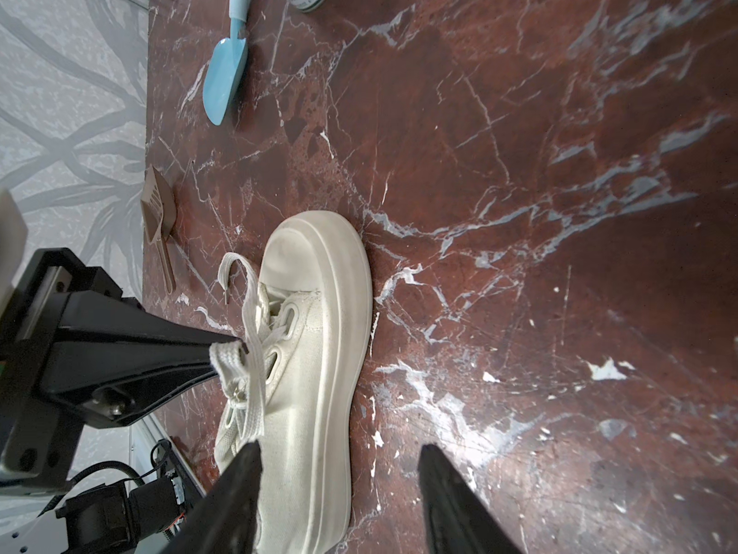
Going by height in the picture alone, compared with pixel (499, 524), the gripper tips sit higher.
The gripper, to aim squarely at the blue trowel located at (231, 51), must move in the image up.
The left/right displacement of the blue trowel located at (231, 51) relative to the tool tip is 11 centimeters to the left.
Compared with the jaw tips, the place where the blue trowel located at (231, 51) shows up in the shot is higher.
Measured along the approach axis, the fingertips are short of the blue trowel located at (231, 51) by 34 centimeters.
